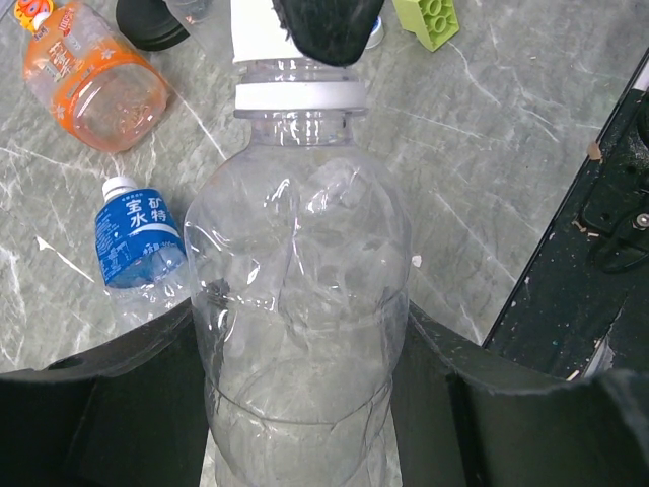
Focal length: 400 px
Let me know the depth of the spot at pixel (121,363).
A. 1.5 inches
B. 3.0 inches
C. 0.7 inches
D. 6.1 inches
B
How much farther into the scene does the spot at pixel (537,212) lie than the spot at pixel (455,472)?
A. 8.9 inches
B. 4.9 inches
A
How far away from the viewer does the spot at pixel (561,35) sit?
A. 13.1 inches
B. 19.5 inches
C. 29.0 inches
A
Between the spot at pixel (455,472) and the spot at pixel (317,176), what's the distance?
A. 2.6 inches
B. 11.3 inches
C. 5.4 inches
D. 23.7 inches
A
What is the distance between the camera and the spot at pixel (317,176)?
A. 1.2 inches
B. 3.5 inches
C. 5.9 inches
D. 2.1 inches
B
Give me the range from the camera to the spot at pixel (621,69).
A. 21.0 inches
B. 12.3 inches
C. 7.2 inches
D. 4.2 inches
B
Let me know the depth of the spot at pixel (547,49).
A. 24.1 inches
B. 44.5 inches
C. 7.1 inches
D. 13.1 inches
D
